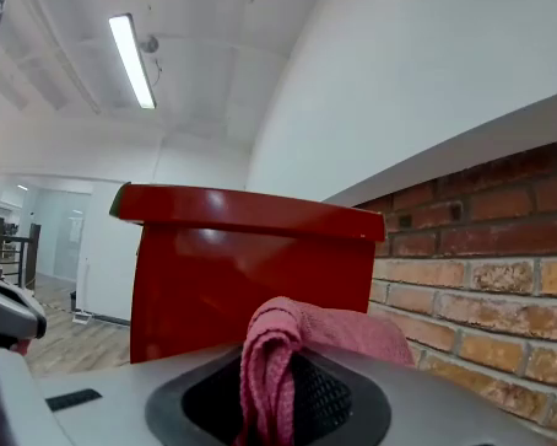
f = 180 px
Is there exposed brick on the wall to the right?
Yes, there is.
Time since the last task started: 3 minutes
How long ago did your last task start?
3 minutes ago
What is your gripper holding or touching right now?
My gripper is touching a bunched pink cloth.
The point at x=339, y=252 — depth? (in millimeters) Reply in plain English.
It's 136 mm away.
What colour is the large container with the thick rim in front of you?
The container is red.
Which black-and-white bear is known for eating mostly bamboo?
The giant panda
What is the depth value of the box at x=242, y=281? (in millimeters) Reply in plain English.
Estimated at 114 mm.
